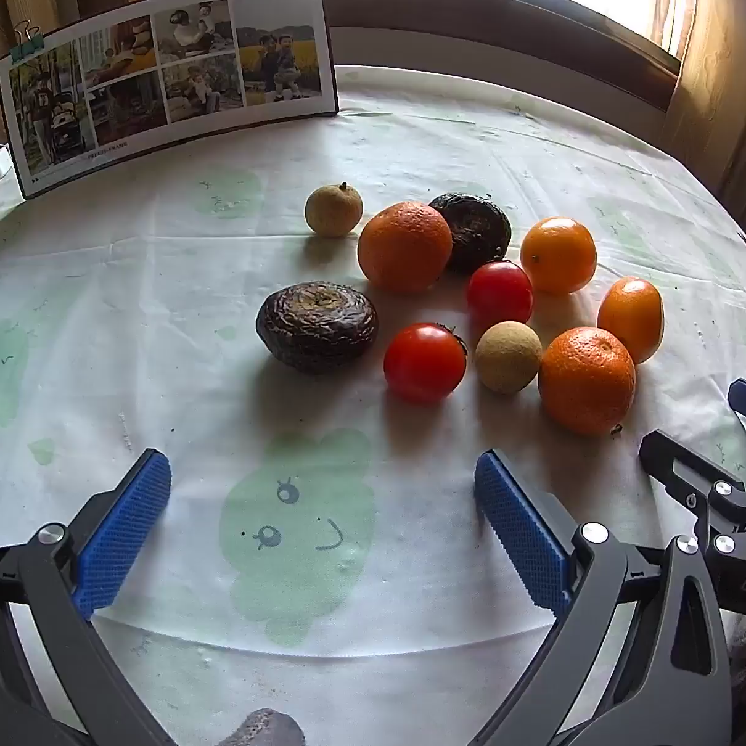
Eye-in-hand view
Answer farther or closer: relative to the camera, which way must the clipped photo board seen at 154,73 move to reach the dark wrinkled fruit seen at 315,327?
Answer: Closer
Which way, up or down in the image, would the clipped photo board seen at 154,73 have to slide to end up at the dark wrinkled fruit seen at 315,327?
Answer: Down
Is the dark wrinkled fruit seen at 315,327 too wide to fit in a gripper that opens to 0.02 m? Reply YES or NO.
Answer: YES
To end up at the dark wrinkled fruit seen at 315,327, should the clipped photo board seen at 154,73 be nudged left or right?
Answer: Right
